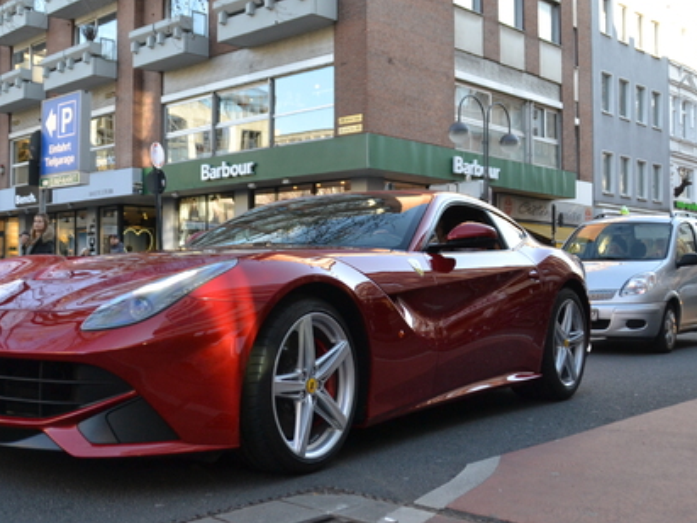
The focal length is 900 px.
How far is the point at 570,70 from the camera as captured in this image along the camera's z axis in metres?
32.0

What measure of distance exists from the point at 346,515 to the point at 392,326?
1.26 metres

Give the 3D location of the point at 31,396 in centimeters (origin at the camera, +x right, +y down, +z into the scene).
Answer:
(-122, 52, 338)

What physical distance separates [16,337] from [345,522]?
4.77 ft

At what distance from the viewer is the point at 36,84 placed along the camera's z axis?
32095mm

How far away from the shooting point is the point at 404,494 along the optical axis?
3641 millimetres

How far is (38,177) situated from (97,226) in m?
16.5

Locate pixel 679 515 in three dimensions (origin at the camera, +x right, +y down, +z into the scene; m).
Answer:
(1.22, 0.94, 3.40)

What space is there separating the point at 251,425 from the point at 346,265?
38.2 inches

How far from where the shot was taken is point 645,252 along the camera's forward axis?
444 inches

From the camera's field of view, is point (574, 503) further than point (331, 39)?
No

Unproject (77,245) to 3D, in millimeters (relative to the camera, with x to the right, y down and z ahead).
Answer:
(-10037, -600, 32616)

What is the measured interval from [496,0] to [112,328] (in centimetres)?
2661

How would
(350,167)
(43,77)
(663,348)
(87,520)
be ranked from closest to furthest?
(87,520) → (663,348) → (350,167) → (43,77)

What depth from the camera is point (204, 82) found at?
2681 cm

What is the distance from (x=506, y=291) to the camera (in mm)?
5480

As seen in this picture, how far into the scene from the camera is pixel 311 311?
12.9 ft

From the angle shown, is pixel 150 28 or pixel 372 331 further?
pixel 150 28

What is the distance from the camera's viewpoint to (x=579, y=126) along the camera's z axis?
107 ft

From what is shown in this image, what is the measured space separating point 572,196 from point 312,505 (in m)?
28.5

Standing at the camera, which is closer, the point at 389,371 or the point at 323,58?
the point at 389,371

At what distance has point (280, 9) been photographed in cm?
2307

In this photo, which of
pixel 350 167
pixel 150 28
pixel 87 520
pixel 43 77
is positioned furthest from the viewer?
pixel 43 77
